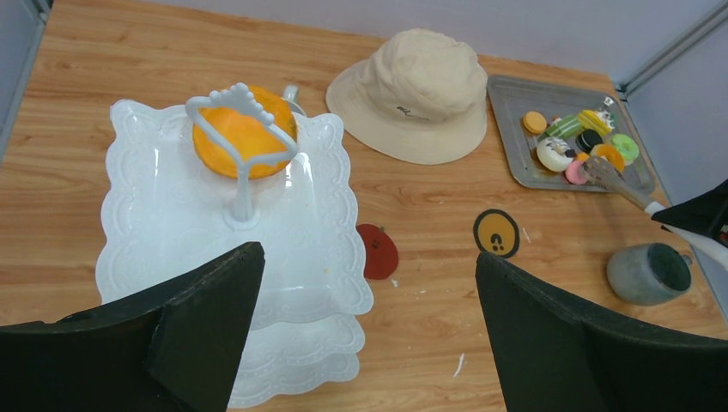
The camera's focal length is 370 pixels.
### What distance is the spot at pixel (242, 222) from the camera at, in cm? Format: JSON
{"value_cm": 22.8}

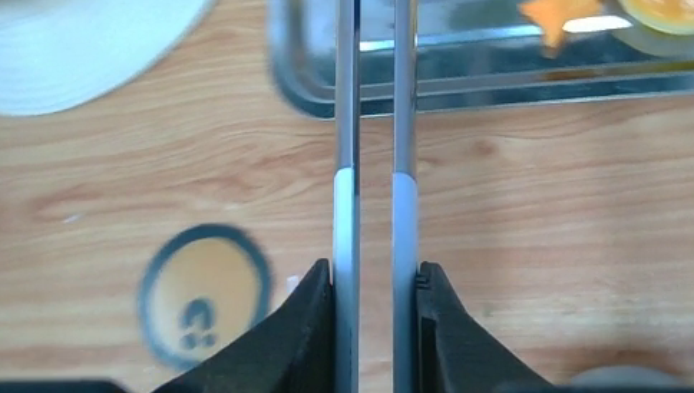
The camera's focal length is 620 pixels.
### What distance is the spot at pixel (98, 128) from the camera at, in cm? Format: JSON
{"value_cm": 40.3}

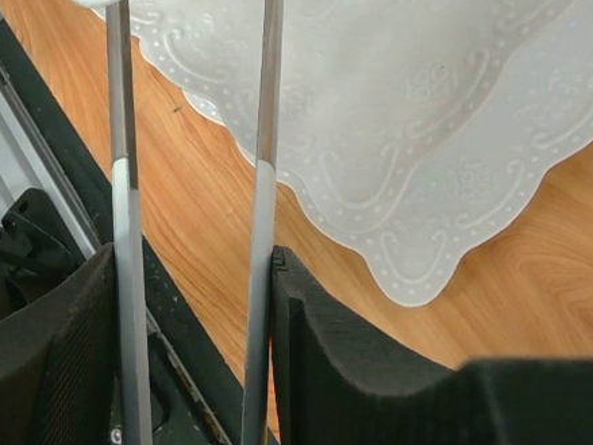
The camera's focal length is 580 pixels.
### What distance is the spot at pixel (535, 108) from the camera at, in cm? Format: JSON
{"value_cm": 29.5}

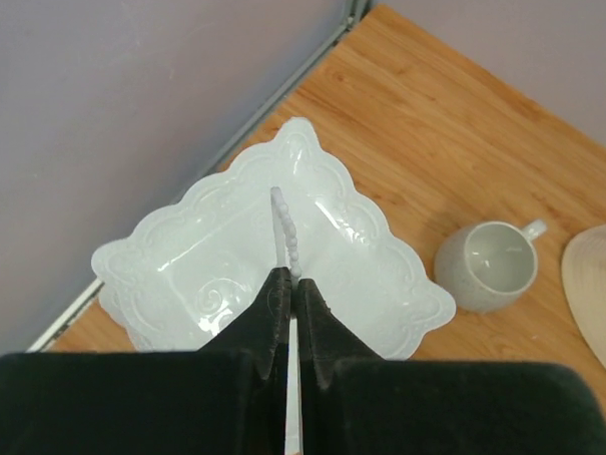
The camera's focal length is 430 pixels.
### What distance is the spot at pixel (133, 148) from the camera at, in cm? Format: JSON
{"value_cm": 42.9}

